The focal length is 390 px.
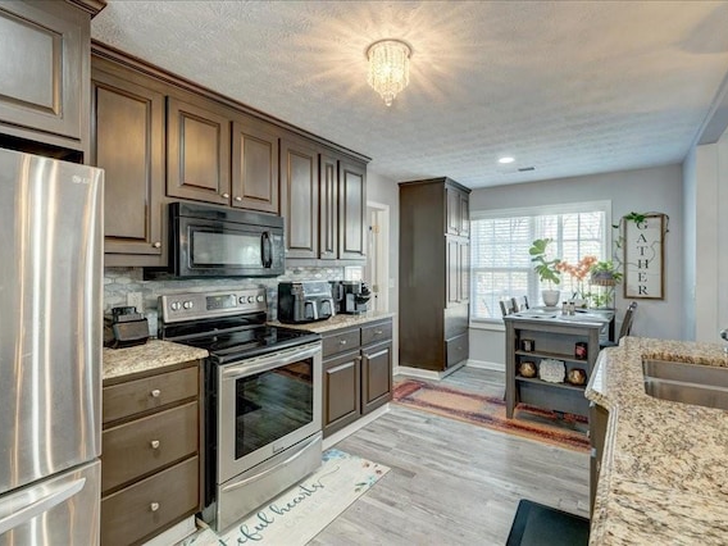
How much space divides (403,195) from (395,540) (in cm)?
378

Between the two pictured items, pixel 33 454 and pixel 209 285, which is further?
pixel 209 285

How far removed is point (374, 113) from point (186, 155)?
1263 mm

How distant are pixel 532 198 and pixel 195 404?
14.6 feet

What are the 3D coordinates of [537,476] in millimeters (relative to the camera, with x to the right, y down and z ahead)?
(1142, 1333, 2514)

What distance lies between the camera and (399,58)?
1.86 m

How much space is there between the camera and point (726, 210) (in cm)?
304

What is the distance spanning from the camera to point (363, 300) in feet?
11.8

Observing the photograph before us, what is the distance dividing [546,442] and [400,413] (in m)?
1.23

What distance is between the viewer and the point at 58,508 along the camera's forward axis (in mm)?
1377

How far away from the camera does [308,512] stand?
85.6 inches

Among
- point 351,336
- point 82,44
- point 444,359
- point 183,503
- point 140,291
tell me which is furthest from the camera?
point 444,359

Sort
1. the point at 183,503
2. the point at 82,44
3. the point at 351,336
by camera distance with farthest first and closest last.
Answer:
the point at 351,336 → the point at 183,503 → the point at 82,44

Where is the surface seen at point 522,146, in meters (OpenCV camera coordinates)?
(1.40, -1.12, 3.39)

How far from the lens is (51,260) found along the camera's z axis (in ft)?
4.44

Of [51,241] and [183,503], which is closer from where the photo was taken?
[51,241]

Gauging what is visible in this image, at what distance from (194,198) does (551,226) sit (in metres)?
4.11

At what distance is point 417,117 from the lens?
275cm

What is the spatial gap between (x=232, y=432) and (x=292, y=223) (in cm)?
157

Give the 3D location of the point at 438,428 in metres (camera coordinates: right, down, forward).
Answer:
(0.63, 1.31, 3.24)

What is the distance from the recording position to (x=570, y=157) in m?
3.71

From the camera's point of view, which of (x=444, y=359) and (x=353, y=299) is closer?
(x=353, y=299)

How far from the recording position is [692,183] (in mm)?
3308
